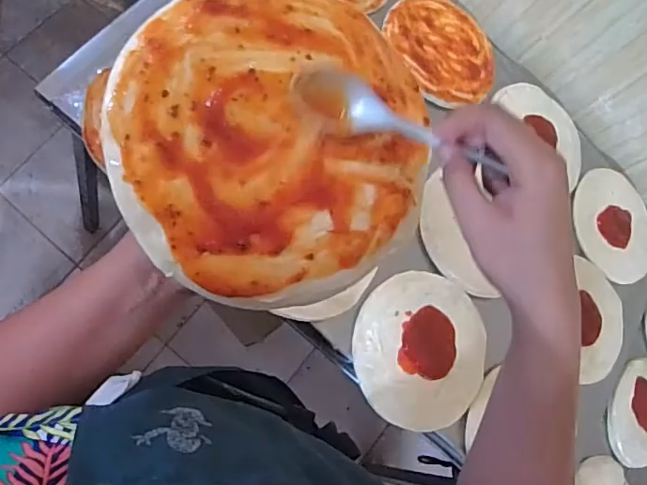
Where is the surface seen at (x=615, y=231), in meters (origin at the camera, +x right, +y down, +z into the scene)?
(0.517, -0.020, 0.920)

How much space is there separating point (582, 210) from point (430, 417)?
17.92 inches

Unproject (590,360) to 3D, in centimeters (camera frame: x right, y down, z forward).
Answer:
(41.8, 17.5, 81.1)

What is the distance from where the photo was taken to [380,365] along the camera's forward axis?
701 mm

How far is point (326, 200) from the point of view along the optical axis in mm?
345

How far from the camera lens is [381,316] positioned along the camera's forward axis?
0.731 metres

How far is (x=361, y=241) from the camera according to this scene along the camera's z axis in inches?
14.02

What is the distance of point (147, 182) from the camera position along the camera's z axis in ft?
0.971

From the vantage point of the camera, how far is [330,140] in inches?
13.58

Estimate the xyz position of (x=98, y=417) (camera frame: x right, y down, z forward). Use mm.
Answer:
(-113, 92, 272)

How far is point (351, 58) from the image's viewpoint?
0.351m

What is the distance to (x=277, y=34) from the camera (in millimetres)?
329

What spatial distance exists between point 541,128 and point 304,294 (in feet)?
2.384

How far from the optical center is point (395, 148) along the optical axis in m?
0.365
